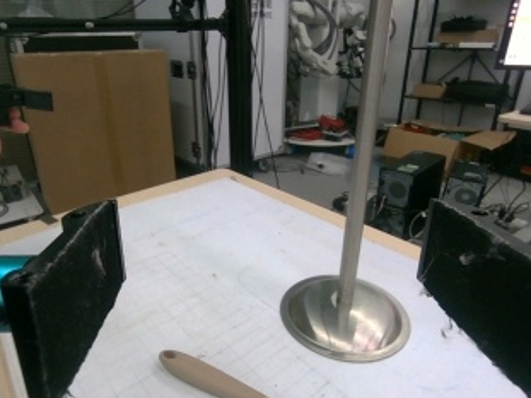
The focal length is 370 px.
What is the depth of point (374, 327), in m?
0.41
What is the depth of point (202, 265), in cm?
54.3
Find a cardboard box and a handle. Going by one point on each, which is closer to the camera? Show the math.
Cardboard box: pixel (103, 149), depth: about 199.6 cm
Handle: pixel (188, 368), depth: about 35.9 cm
Depths: 35.9 < 199.6
Closer to the camera: handle
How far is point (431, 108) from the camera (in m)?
3.24
